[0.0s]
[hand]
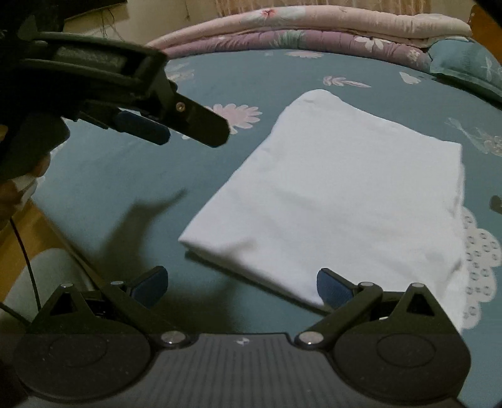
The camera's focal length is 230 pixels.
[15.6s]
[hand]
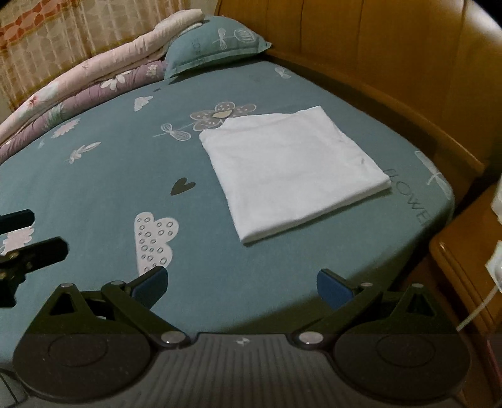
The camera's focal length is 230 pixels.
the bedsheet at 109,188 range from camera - 0.408 m.
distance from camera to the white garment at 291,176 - 0.353 m.
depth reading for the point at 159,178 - 0.408 m.
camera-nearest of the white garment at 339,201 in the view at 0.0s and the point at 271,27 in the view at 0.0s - The white garment at 339,201 in the view at 0.0s.
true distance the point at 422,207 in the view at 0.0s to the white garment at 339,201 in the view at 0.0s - 0.092 m.
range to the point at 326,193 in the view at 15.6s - 0.323 m.
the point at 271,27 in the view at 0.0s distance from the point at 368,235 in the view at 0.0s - 1.070 m.
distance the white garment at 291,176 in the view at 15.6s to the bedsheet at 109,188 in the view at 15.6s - 0.344 m.
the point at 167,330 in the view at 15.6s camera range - 0.063 m.
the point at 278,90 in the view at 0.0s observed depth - 0.443 m.
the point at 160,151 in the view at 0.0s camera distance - 0.335 m.
